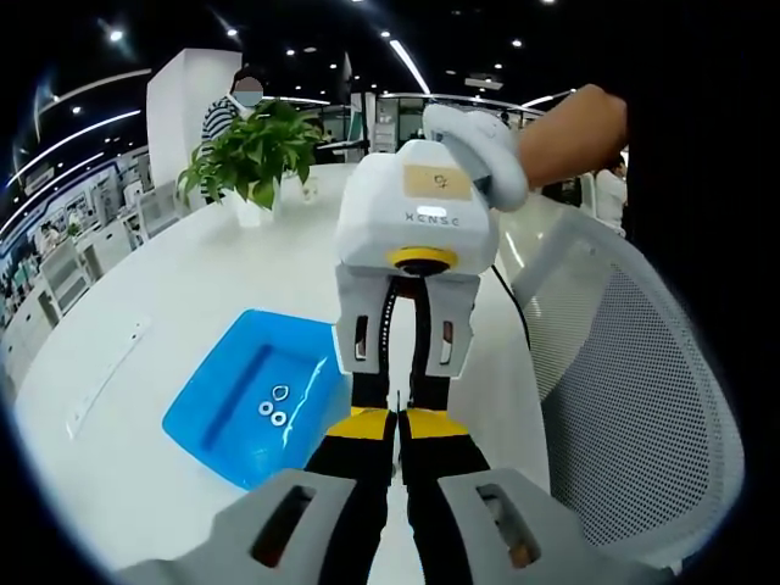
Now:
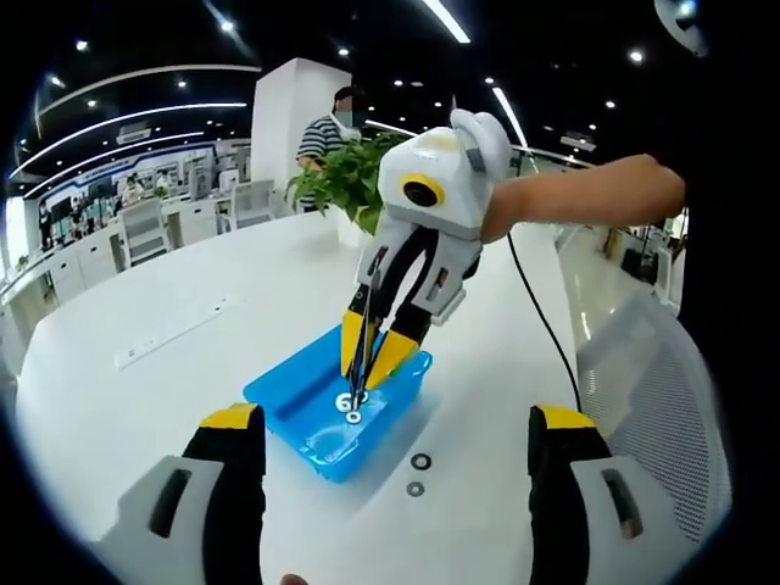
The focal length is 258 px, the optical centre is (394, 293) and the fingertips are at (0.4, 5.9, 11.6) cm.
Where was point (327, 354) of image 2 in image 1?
[232, 357]
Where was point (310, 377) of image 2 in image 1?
[225, 387]
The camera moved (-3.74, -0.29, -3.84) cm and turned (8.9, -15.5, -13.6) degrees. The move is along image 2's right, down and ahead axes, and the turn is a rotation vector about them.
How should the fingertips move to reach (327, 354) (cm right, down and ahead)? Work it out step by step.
In image 1: (232, 357)
Lens distortion: too large to triangulate
Depth ≈ 29.7 cm
Right of the camera ≈ -8.1 cm
Down from the camera ≈ 7.3 cm
From the fingertips = (right, down, depth) − fingertips = (-8.1, 7.3, 29.7) − (0.4, 5.9, 11.6) = (-8.5, 1.4, 18.1) cm
Would closing now pinch that exact spot? no
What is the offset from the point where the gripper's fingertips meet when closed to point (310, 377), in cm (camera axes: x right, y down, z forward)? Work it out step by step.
In image 1: (225, 387)
Lens distortion: too large to triangulate
Depth ≈ 27.8 cm
Right of the camera ≈ -9.9 cm
Down from the camera ≈ 9.7 cm
From the fingertips = (right, down, depth) − fingertips = (-9.9, 9.7, 27.8) − (0.4, 5.9, 11.6) = (-10.3, 3.8, 16.2) cm
Would closing now pinch that exact spot? no
